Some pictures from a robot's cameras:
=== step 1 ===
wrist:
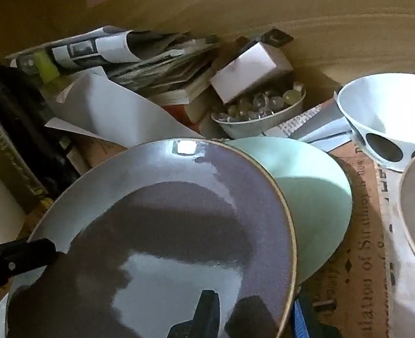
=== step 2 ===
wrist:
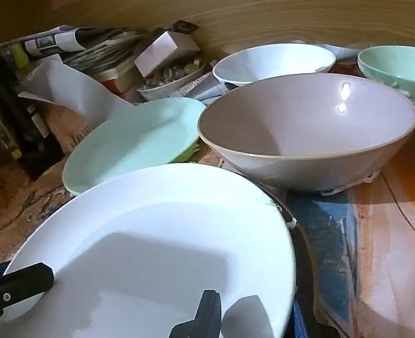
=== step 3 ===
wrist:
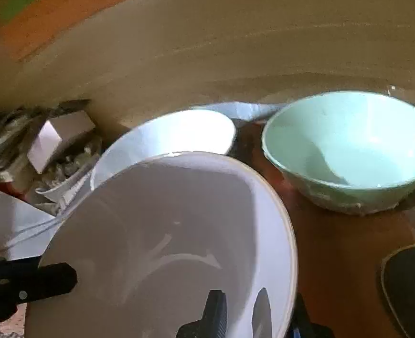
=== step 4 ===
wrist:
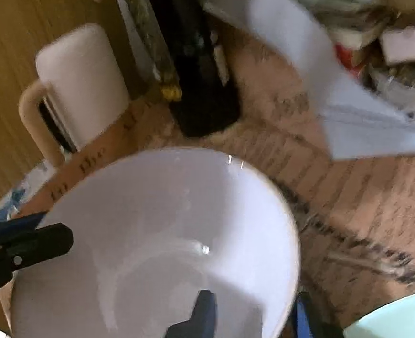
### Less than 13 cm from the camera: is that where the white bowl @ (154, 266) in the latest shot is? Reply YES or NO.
NO.

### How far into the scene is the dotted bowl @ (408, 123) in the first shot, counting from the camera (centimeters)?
25.0 cm.

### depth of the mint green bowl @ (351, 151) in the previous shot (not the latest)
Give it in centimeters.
25.4 cm.

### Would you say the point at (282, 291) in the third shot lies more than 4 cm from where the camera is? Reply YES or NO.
YES.

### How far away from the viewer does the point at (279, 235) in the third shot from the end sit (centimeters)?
12.7 cm.

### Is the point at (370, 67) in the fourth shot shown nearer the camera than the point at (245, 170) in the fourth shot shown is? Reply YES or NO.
NO.

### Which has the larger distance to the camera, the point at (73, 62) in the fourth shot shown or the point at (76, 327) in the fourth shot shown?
The point at (73, 62) in the fourth shot shown.

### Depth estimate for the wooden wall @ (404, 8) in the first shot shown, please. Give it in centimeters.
23.1 cm.

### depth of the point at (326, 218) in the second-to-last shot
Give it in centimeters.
20.9 cm.

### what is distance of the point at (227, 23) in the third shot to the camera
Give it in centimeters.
28.0 cm.

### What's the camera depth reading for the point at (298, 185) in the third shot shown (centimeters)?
19.7 cm.

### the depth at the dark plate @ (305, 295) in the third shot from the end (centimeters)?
9.8 cm.

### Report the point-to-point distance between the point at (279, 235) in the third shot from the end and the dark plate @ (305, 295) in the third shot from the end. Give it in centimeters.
3.4 cm.

